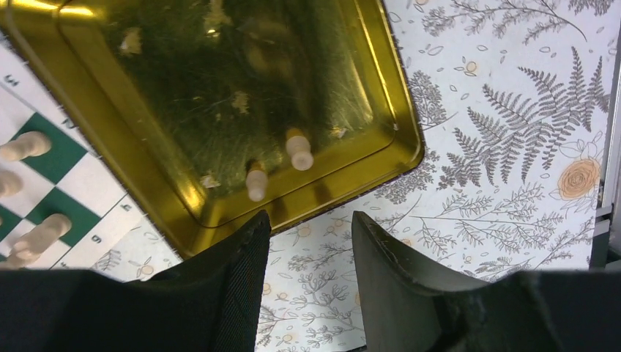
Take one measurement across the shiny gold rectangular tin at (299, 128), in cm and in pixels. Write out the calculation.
Physical size ≈ 19.1 cm
Edge pixels: (80, 128), (418, 128)
Size in pixels = 418 - 80 = 338 px
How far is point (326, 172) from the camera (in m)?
0.244
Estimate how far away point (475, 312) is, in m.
0.043
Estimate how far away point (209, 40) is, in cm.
19.8
